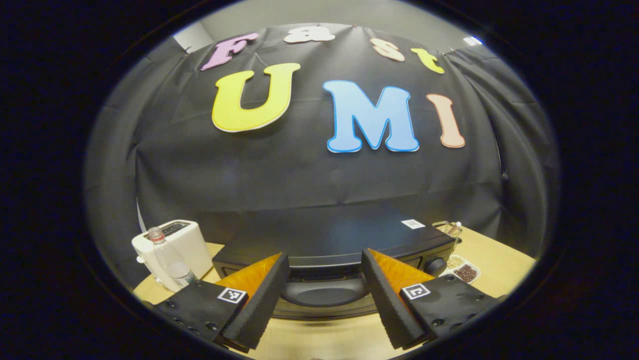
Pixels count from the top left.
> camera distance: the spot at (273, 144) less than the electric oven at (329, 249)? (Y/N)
N
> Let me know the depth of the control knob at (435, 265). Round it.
6 in
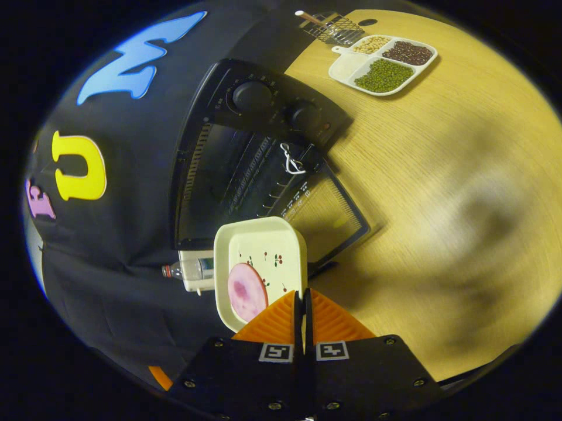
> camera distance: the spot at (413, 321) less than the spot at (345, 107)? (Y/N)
Y
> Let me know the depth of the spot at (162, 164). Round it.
20 in
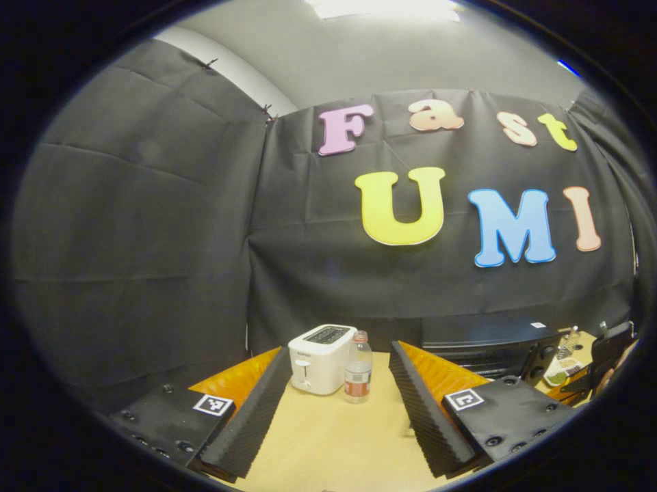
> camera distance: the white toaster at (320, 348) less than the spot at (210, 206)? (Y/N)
Y
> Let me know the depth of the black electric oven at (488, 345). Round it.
12 in
